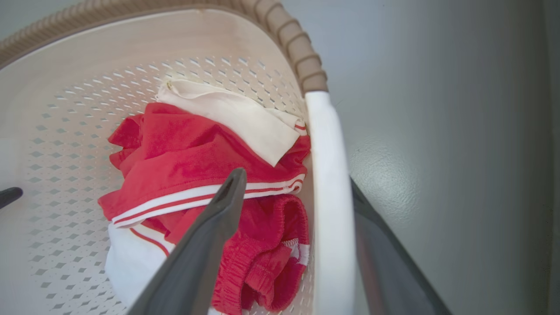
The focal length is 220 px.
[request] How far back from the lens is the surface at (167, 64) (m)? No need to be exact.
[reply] about 0.17 m
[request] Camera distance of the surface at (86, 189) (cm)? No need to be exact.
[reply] about 22 cm
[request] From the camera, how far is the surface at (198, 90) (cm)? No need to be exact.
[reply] about 20 cm
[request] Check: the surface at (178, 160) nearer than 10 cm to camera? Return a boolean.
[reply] false
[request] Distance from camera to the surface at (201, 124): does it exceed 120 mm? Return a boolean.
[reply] true
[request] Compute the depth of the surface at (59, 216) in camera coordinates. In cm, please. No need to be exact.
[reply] about 21 cm
